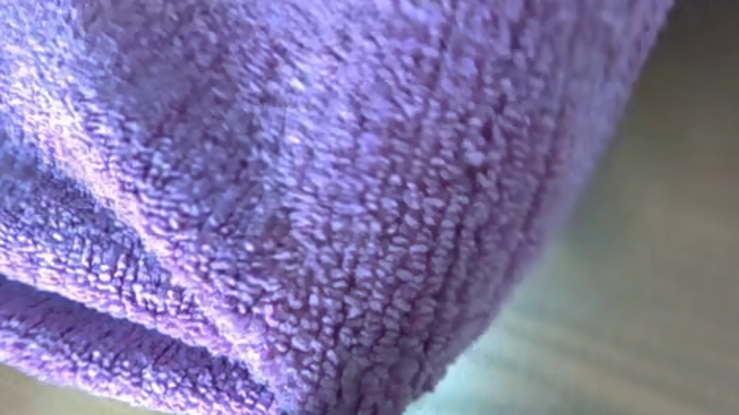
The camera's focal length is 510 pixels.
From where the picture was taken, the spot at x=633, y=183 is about 12.4 centimeters away.
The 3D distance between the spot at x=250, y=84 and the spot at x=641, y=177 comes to 9.2 centimeters.
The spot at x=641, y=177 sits 12.3 centimeters from the camera.
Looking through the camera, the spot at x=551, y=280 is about 14.2 centimeters away.
